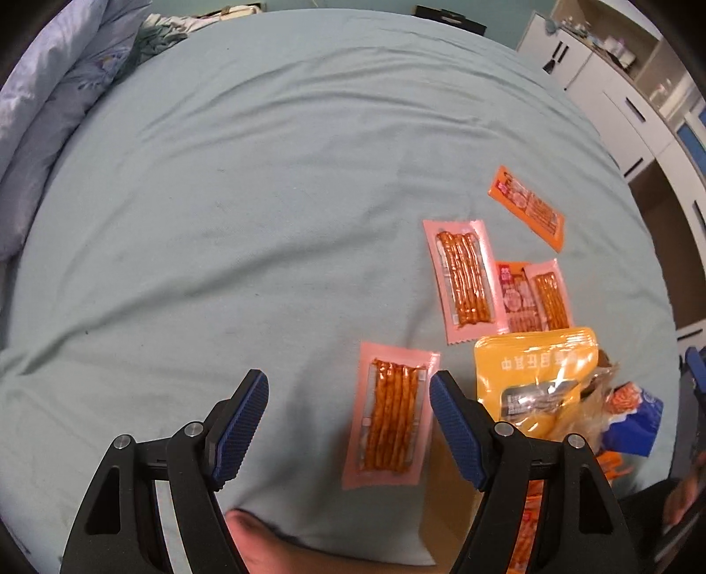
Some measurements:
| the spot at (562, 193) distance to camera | 271 mm |
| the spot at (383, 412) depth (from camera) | 181 mm |
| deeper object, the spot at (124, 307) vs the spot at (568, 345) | the spot at (124, 307) |
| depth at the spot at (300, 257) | 206 mm |
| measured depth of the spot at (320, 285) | 202 mm |
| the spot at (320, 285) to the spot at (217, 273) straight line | 83 mm |
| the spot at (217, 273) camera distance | 196 mm |
